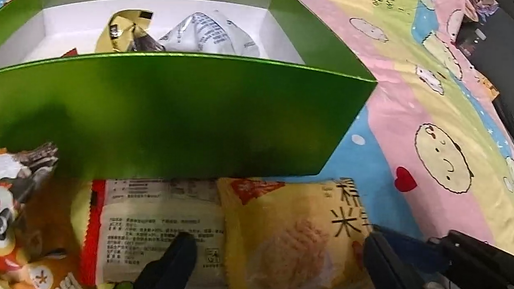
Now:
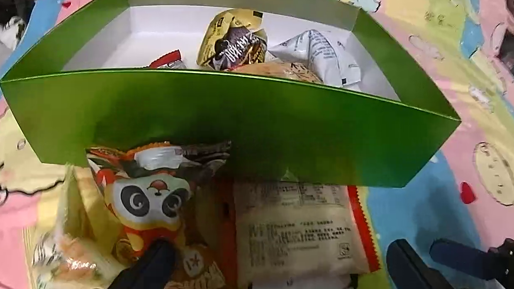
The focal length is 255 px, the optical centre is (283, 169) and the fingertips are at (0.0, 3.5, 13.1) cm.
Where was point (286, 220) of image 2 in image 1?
[147, 215]
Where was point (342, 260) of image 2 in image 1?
[209, 268]
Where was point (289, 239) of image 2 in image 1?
[148, 237]
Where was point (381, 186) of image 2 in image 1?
[290, 175]
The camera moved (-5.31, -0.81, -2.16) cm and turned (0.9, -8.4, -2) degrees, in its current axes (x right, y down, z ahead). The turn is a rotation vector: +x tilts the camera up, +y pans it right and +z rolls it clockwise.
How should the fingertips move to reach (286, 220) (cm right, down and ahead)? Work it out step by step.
In image 1: (147, 215)
Lens distortion: too large to triangulate
Estimated depth: about 14.8 cm
Right of the camera = (x - centre x) * depth / focal length = (286 - 283) * 14.8 / 255 = 0.2 cm
Down from the camera = (y - centre y) * depth / focal length = (220 - 169) * 14.8 / 255 = 3.0 cm
From the fingertips = (right, down, depth) - fingertips = (0.2, 3.0, 14.8) - (0.0, 3.5, 13.1) = (0.2, -0.5, 1.7) cm
Between the fingers? no
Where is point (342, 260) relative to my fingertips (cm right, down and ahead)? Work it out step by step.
In image 1: (209, 268)
Lens distortion: too large to triangulate
Estimated depth: about 14.3 cm
Right of the camera: about 3.5 cm
Down from the camera: about 5.5 cm
From the fingertips = (right, down, depth) - fingertips = (3.5, 5.5, 14.3) - (0.0, 3.5, 13.1) = (3.5, 2.0, 1.2) cm
Between the fingers? no
